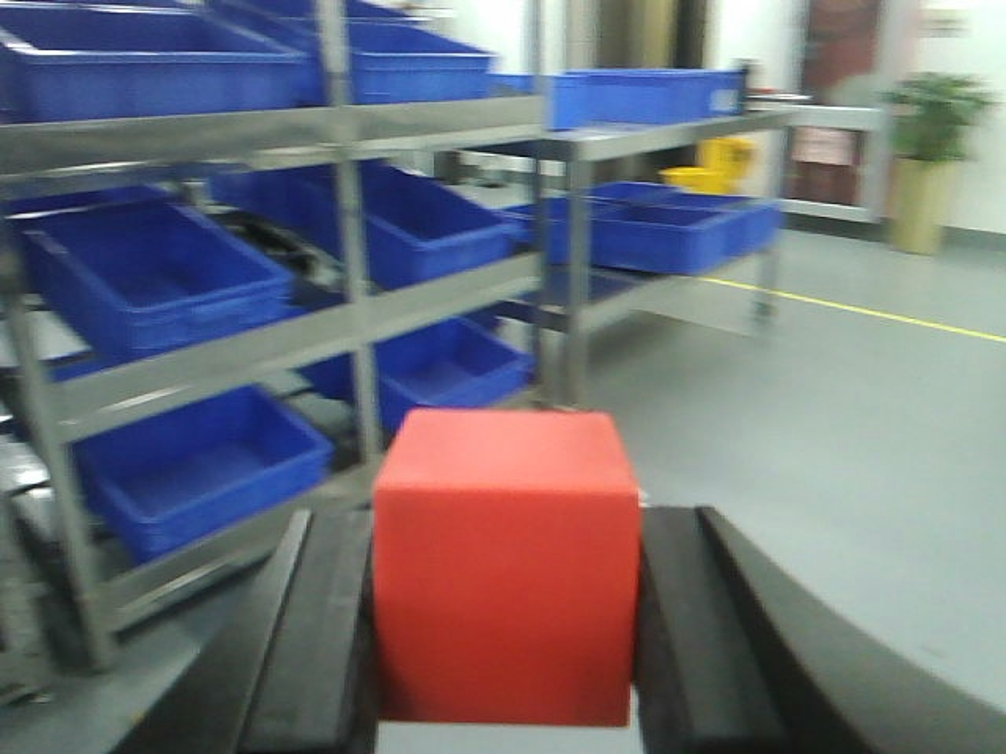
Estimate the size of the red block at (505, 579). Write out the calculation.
True size ≈ 4.0 cm
Endpoints: (502, 722), (509, 412)
Apparent size = sqrt((509 - 502)^2 + (722 - 412)^2) = 310 px
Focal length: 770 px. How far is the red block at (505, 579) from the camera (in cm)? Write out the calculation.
Depth = focal length * true size / apparent size = 770 * 4.0 / 310 = 9.9 cm
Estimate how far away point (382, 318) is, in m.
1.82
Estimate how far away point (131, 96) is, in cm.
132.0
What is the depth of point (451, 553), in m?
0.09
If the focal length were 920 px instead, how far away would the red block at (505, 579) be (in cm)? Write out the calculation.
Depth = focal length * true size / apparent size = 920 * 4.0 / 310 = 11.9 cm
